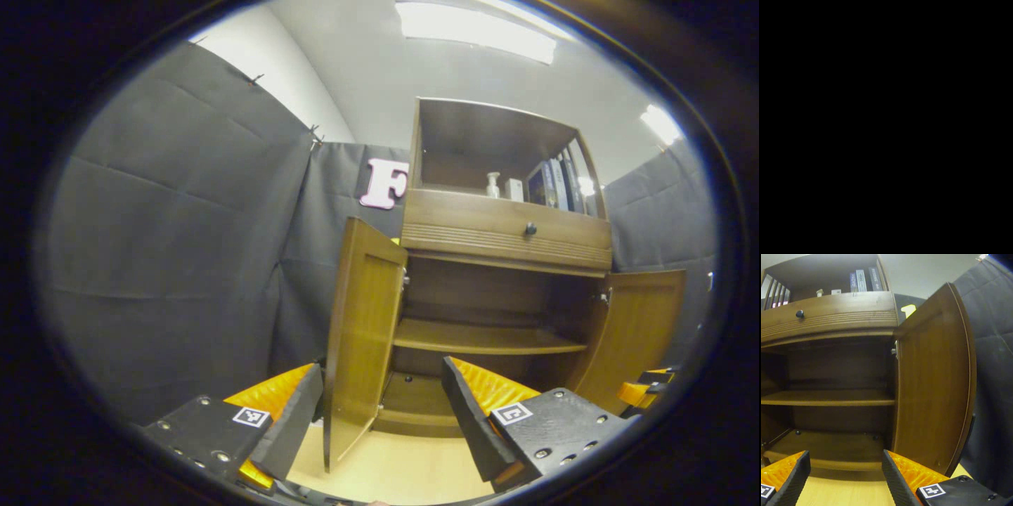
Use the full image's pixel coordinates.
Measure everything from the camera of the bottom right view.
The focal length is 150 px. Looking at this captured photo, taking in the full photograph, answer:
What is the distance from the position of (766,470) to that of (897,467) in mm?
111

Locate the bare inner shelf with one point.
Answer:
(823, 398)

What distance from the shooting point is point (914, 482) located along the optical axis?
0.255 ft

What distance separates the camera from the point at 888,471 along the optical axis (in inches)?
4.44

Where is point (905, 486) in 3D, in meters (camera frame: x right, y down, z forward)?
(0.018, 0.076, 0.071)

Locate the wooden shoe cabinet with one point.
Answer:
(823,321)

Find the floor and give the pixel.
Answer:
(846,502)

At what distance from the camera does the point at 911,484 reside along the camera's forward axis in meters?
0.08

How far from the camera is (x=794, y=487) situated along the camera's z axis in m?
0.07

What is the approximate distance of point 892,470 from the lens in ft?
0.35

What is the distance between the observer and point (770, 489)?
0.136 feet

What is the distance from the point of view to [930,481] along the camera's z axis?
7.8 centimetres

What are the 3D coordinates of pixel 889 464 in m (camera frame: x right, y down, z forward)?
(0.007, 0.088, 0.118)

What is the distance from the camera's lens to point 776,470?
0.07 m
